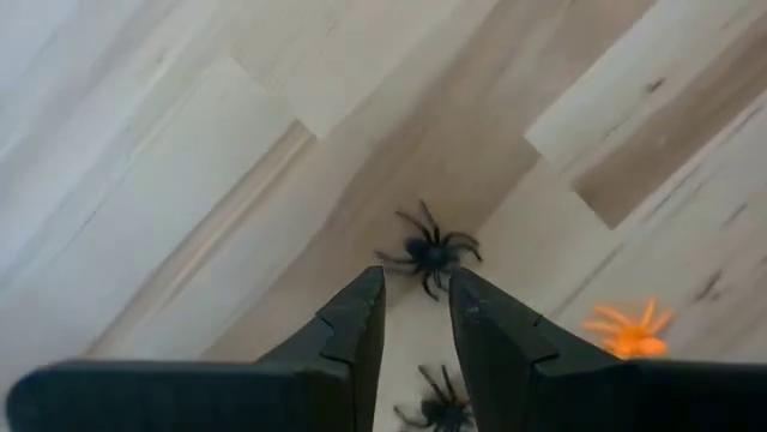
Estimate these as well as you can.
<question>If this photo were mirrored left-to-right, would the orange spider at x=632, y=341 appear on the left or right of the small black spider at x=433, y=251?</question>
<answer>left</answer>
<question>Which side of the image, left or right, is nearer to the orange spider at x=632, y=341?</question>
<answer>right</answer>
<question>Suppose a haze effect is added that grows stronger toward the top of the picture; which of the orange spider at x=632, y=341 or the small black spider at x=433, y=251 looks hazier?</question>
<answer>the small black spider</answer>
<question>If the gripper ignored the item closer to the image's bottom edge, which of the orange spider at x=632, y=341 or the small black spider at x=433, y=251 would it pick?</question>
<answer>the small black spider</answer>
